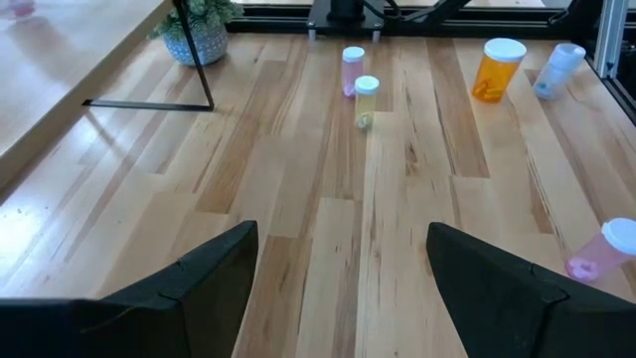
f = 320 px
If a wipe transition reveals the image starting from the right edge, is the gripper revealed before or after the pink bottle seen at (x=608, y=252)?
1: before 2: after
2
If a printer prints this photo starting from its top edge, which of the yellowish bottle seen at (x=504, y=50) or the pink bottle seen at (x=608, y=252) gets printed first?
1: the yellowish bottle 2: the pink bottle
1
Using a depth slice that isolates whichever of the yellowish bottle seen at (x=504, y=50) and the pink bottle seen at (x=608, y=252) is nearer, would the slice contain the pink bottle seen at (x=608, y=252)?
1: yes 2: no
1
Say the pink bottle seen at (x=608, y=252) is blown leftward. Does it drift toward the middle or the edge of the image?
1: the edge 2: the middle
2
